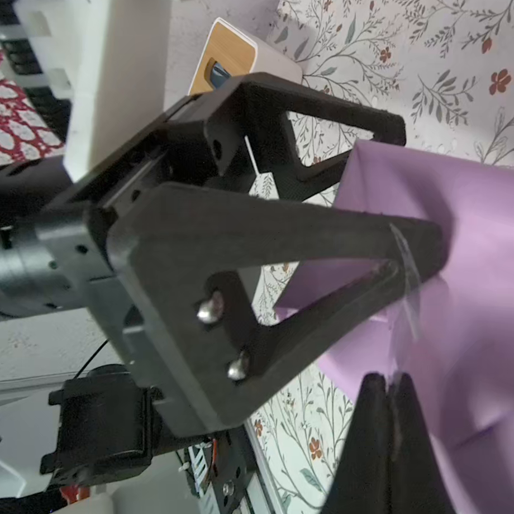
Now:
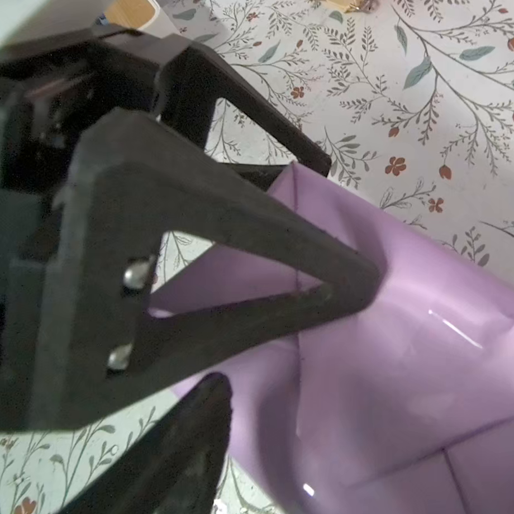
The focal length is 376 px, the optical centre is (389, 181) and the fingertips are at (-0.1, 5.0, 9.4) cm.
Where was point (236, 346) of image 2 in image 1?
[333, 335]
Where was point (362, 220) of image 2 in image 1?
[424, 178]
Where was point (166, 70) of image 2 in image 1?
[215, 120]
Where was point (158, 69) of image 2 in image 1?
[204, 125]
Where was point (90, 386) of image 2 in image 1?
[227, 394]
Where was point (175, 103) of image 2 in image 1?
[258, 135]
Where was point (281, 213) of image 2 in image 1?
[308, 216]
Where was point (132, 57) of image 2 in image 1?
[183, 126]
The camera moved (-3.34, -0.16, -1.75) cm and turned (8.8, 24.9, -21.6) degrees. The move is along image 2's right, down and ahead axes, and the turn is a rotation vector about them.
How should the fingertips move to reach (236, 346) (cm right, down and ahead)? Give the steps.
In image 1: (333, 335)
Lens distortion: small
Corrected for the turn = (333, 335) rotated by (-8.8, -24.9, 21.6) degrees = (40, 374)
Parallax in x = 40 - 236 = -196 px
Pixels from centre = 40 - 389 = -349 px
Depth = (focal length * move right - pixels from centre * move ahead) / parallax = (376 * (-3.34) - (-349) * (-1.75)) / (-196) = (-1255.84 - 610.75) / (-196) = -1866.59 / (-196) = 9.5 cm
Right of the camera ~ -3.9 cm
Down from the camera ~ 3.9 cm
Offset = (right, down, depth) - fingertips = (-3.9, 3.9, 9.5) - (-0.1, 5.0, 9.4) = (-3.8, -1.1, 0.1) cm
If I closed now, would that point be between the fingertips? maybe
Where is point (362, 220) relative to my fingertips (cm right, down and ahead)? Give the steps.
In image 1: (424, 178)
Lens distortion: small
Corrected for the turn = (424, 178) rotated by (-8.8, -24.9, 21.6) degrees = (245, 219)
Parallax in x = 245 - 362 = -117 px
Pixels from centre = 245 - 389 = -144 px
Depth = (focal length * move right - pixels from centre * move ahead) / parallax = (376 * (-3.34) - (-144) * (-1.75)) / (-117) = (-1255.84 - 252) / (-117) = -1507.84 / (-117) = 12.9 cm
Right of the camera = (x - centre x) * depth / focal length = (362 - 389) * 12.9 / 376 = -0.9 cm
Down from the camera = (y - centre y) * depth / focal length = (220 - 181) * 12.9 / 376 = 1.3 cm
Offset = (right, down, depth) - fingertips = (-0.9, 1.3, 12.9) - (-0.1, 5.0, 9.4) = (-0.8, -3.7, 3.5) cm
If I closed now, would that point be between the fingertips? no
